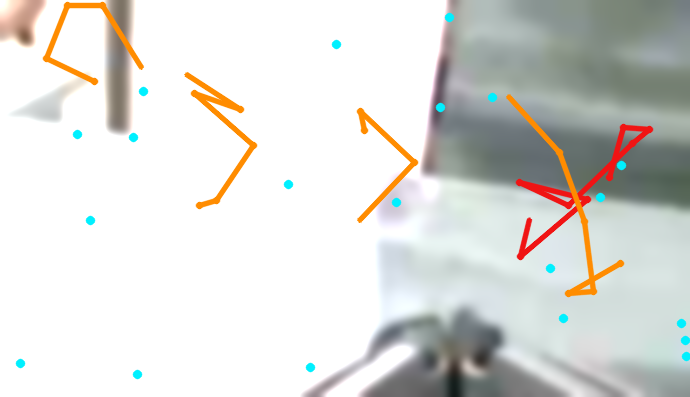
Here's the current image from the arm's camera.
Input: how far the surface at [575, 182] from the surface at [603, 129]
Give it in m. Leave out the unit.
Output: 0.44
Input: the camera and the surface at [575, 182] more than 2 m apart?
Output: No
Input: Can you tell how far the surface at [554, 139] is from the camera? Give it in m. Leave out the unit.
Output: 1.40
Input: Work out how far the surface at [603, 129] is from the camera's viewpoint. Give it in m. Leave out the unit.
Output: 1.02
